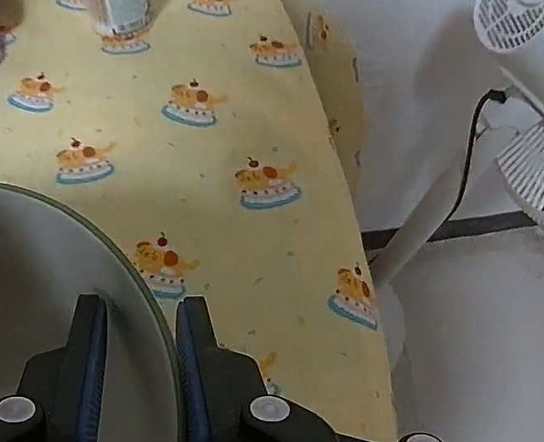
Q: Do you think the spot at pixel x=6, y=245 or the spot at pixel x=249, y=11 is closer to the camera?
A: spot at pixel x=6, y=245
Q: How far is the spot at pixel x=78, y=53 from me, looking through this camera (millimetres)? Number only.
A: 344
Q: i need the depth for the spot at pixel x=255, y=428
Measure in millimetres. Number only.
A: 79
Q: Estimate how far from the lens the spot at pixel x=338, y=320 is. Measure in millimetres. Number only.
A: 271
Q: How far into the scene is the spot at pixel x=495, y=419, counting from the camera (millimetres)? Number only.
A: 953
